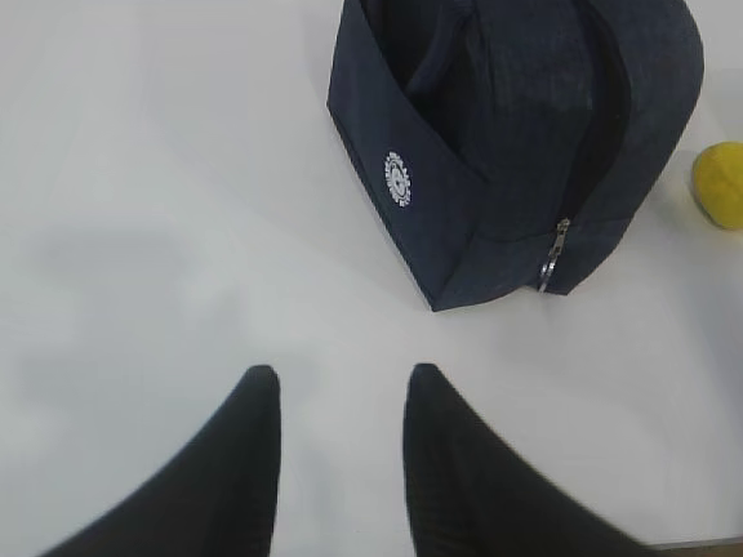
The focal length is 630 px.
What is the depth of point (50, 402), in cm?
32.3
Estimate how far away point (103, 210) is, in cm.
40.3
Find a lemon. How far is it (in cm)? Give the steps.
Location: (720, 186)
Endpoints: (716, 143), (716, 226)
Span in the image = 226 - 143 = 83 px
Physical span ≈ 5.4 cm
Depth = focal length × physical span / span in the image = 630 × 5.4 / 83 = 41.0 cm
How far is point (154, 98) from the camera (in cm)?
47.2
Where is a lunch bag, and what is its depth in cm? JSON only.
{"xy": [511, 110], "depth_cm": 25.9}
